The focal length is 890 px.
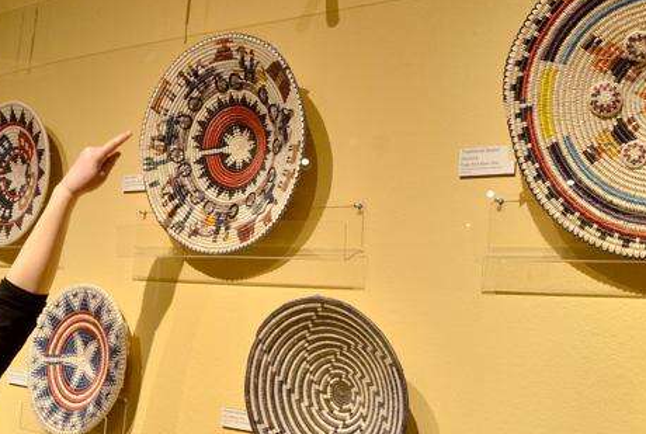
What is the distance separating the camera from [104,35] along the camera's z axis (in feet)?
8.39

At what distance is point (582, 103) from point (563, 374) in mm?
486

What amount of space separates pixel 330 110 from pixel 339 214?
9.7 inches

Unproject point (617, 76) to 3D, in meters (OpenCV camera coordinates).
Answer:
(0.52, -0.25, 1.62)

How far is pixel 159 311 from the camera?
225cm

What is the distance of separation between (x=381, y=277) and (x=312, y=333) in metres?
0.19

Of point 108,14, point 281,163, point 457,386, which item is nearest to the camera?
point 457,386

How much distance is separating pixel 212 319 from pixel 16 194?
2.89 ft

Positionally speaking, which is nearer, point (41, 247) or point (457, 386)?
point (457, 386)

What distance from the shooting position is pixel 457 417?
5.58 feet

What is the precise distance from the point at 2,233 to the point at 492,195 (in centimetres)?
157

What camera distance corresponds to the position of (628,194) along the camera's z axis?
1.54 meters

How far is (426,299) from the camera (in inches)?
70.5

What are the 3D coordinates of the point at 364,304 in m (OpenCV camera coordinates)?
(0.09, 0.18, 1.88)

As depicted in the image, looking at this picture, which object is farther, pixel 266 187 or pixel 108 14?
pixel 108 14

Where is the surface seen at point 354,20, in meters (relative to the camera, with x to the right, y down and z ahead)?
(0.07, -0.44, 2.02)

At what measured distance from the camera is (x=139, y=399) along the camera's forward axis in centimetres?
225

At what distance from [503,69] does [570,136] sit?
209 mm

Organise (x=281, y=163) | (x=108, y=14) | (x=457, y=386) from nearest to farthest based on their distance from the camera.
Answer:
(x=457, y=386) < (x=281, y=163) < (x=108, y=14)

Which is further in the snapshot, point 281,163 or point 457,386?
point 281,163

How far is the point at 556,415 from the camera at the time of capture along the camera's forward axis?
5.21ft

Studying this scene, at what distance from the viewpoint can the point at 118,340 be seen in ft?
7.39

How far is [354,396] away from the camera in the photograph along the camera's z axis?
6.01 ft
